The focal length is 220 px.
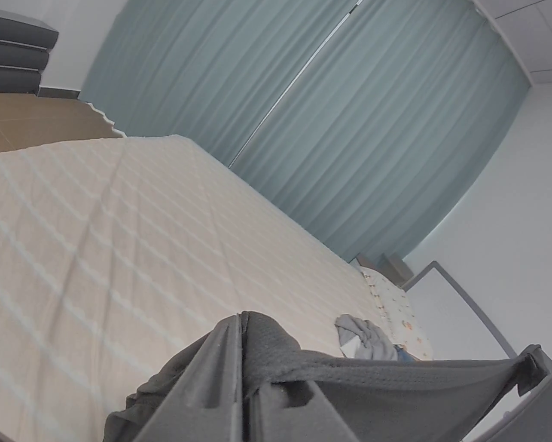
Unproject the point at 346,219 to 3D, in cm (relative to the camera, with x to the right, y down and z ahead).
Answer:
(57.2, -0.6, 178.4)

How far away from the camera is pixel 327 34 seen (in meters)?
1.269

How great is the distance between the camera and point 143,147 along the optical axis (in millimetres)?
786

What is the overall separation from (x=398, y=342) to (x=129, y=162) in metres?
1.417

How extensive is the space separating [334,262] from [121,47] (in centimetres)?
234.8

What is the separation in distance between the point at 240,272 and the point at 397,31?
6.366 ft

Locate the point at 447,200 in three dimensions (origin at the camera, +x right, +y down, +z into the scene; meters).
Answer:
(1.498, -0.153, 1.705)

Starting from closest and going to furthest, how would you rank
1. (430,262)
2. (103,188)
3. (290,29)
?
(103,188) < (290,29) < (430,262)

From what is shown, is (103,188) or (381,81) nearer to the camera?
(103,188)

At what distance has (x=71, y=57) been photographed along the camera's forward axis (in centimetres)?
107.2

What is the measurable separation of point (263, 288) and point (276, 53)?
1.534m

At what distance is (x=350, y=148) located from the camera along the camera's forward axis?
1.574 m

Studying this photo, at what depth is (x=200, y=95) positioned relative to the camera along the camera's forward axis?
1444 millimetres

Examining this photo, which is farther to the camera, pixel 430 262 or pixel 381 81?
pixel 430 262

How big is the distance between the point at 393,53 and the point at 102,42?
2401 mm

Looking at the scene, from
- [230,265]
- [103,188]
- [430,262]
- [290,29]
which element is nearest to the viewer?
[103,188]

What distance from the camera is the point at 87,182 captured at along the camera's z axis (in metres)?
0.433

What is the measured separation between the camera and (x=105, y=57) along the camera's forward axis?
1.275 metres

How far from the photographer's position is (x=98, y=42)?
1179 millimetres

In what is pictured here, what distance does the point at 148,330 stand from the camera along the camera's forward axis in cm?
32.0

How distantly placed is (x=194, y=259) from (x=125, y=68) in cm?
187.8

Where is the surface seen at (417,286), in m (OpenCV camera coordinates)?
(1.098, 0.507, 1.566)

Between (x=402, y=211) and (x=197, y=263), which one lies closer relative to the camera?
(x=197, y=263)
